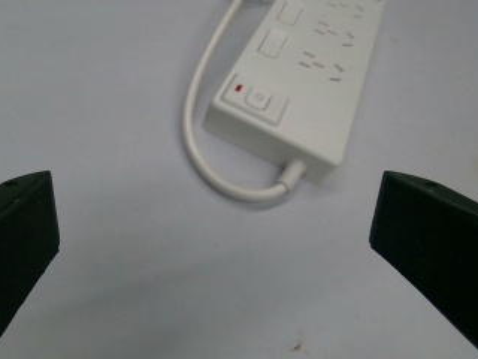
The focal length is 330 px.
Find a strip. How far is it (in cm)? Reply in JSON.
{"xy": [293, 83], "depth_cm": 21.4}
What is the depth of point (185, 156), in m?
0.20
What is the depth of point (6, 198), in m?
0.07
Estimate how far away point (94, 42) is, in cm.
23.6
